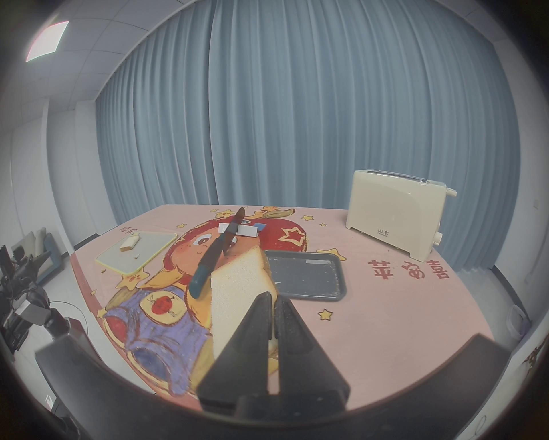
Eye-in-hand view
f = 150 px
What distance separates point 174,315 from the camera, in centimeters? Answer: 17.5 cm
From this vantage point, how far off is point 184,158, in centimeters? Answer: 118.5 cm
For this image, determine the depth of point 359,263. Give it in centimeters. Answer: 26.4 cm
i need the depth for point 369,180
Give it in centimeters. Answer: 30.3 cm
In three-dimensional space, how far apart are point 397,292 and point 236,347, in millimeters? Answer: 264 mm
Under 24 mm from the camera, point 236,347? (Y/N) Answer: N
